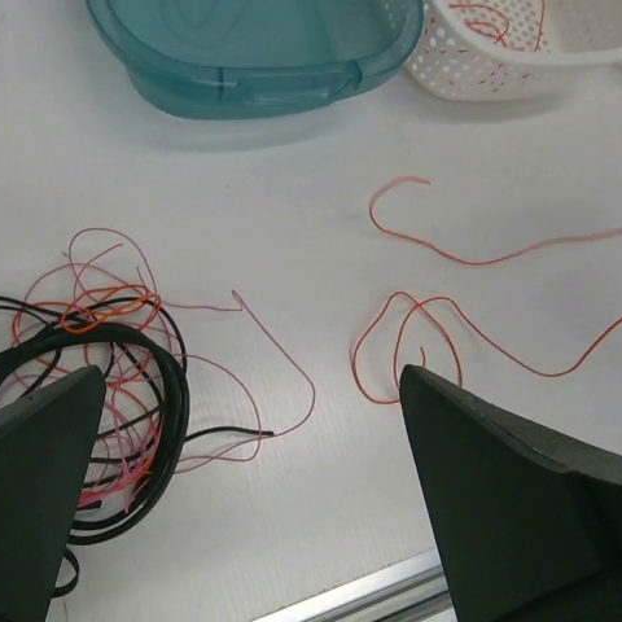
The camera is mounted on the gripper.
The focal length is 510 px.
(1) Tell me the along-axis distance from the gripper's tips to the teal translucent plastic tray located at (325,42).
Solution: 40.6 centimeters ahead.
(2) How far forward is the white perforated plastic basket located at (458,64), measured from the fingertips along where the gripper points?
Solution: I'd say 34.3 centimeters.
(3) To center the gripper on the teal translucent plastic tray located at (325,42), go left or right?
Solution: That's right.
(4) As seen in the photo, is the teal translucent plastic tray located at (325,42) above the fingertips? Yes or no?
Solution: Yes.
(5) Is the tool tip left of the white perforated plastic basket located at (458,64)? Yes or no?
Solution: yes
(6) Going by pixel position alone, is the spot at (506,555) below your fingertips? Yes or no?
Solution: Yes.
